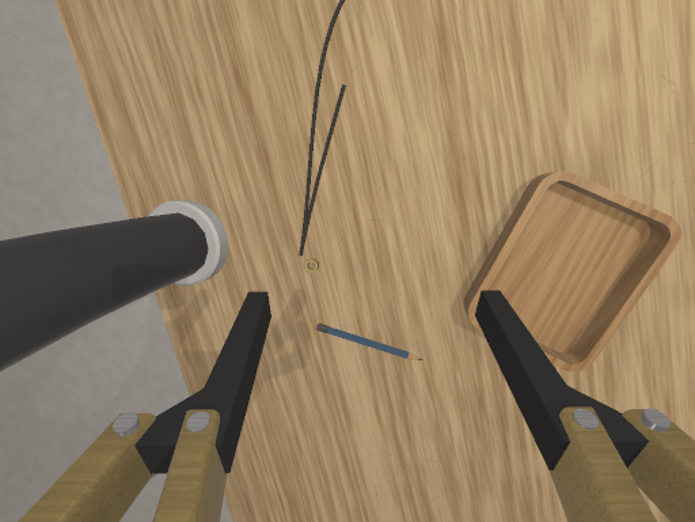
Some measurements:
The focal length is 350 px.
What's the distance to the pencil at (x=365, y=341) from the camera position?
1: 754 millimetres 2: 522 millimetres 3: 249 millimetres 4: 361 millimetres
4: 361 millimetres

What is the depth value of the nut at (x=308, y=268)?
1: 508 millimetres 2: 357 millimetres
2: 357 millimetres

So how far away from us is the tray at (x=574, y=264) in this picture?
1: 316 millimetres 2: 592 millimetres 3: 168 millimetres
1: 316 millimetres

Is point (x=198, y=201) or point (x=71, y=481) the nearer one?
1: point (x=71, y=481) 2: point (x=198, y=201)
1: point (x=71, y=481)

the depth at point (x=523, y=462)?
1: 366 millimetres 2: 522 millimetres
1: 366 millimetres

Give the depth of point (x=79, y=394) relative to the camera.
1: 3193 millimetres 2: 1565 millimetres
2: 1565 millimetres

